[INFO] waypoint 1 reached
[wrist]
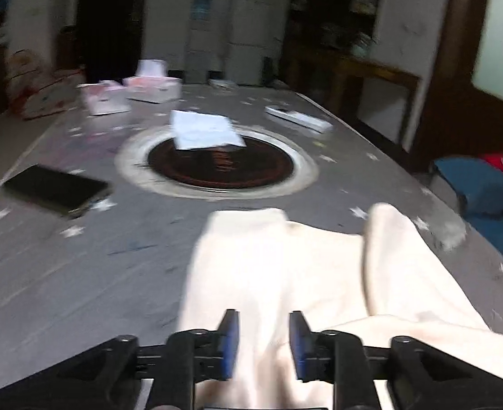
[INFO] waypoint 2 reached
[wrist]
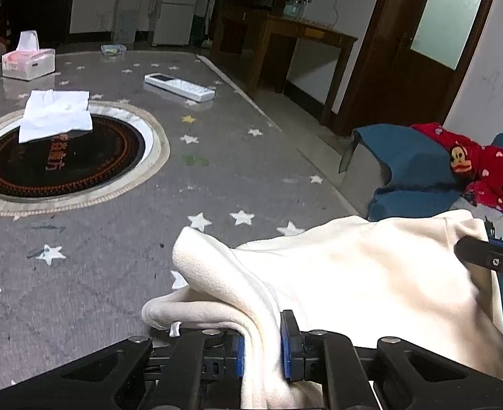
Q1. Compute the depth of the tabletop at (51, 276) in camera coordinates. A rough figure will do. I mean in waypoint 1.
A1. 26 cm

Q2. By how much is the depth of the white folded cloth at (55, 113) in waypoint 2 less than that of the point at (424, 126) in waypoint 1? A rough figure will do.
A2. 183 cm

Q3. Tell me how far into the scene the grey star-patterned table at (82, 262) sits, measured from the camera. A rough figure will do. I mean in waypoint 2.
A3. 25 cm

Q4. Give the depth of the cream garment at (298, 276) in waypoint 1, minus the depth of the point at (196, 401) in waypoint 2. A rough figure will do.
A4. 23 cm

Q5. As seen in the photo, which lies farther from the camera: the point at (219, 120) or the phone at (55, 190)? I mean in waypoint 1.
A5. the point at (219, 120)

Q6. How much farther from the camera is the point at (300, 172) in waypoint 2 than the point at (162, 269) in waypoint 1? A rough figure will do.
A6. 16 cm

